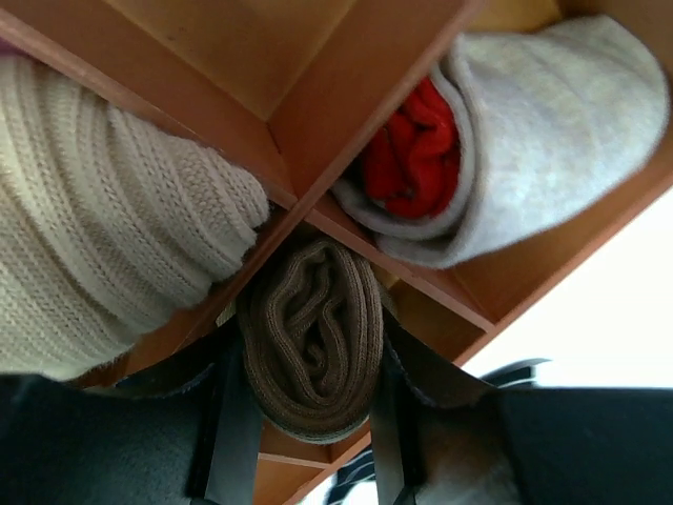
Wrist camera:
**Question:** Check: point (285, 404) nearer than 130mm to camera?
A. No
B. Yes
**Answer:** B

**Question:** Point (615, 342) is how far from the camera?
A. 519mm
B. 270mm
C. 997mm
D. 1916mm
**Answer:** B

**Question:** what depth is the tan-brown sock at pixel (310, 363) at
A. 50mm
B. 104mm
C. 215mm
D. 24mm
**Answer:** B

